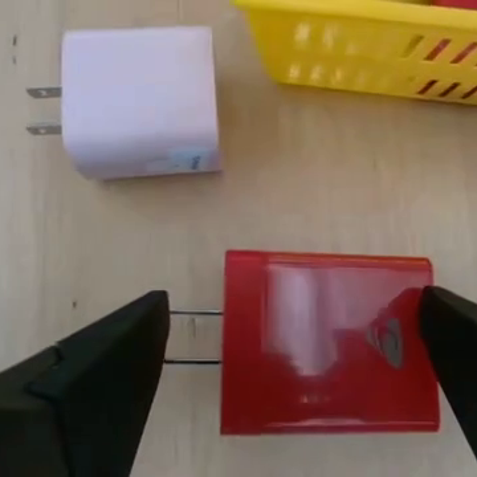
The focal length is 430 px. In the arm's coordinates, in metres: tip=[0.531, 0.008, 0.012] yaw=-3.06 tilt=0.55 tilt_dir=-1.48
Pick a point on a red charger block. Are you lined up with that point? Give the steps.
Red charger block: pixel (325, 342)
Spot straight below the gripper: (301, 309)
Gap right in the picture ≈ 0.005 m
Gap up in the picture ≈ -0.008 m
Picture right, in the arm's axes = (cos(yaw), sin(yaw)) = (cos(-3.06), sin(-3.06)) = (-0.997, -0.082)
Picture up, in the arm's axes = (-sin(yaw), cos(yaw)) = (0.082, -0.997)
Move = gap right * picture right + gap up * picture up = 0.005 * (-0.997, -0.082) + (-0.008) * (0.082, -0.997) = (-0.006, 0.008) m
New position = tip + move = (0.531, 0.008) + (-0.006, 0.008) = (0.525, 0.016) m
Length of the move = sqrt((-0.006)^2 + 0.008^2) = 0.010 m
Lined up (within 0.02 m)? 0.010 < 0.02, so yes
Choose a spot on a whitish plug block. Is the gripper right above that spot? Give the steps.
Whitish plug block: pixel (139, 104)
Spot straight below the gripper: (301, 309)
Gap right in the picture ≈ -0.042 m
Gap up in the picture ≈ 0.052 m
Picture right, in the arm's axes = (cos(yaw), sin(yaw)) = (cos(-3.06), sin(-3.06)) = (-0.997, -0.082)
Picture up, in the arm's axes = (-sin(yaw), cos(yaw)) = (0.082, -0.997)
Move = gap right * picture right + gap up * picture up = -0.042 * (-0.997, -0.082) + 0.052 * (0.082, -0.997) = (0.046, -0.048) m
New position = tip + move = (0.531, 0.008) + (0.046, -0.048) = (0.577, -0.040) m
Length of the move = sqrt(0.046^2 + (-0.048)^2) = 0.066 m
Lined up (within 0.02 m)? 0.066 >= 0.02, so no
